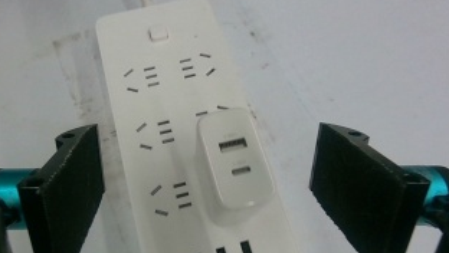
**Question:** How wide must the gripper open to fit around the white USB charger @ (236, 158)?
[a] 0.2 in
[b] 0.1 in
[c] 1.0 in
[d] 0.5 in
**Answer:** c

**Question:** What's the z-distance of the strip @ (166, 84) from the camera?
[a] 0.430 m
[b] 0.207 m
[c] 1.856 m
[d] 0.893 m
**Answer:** b

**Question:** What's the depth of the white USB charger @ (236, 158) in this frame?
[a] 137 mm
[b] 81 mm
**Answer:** a

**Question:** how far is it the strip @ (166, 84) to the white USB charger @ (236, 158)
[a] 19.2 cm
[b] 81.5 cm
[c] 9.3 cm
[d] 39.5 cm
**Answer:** c

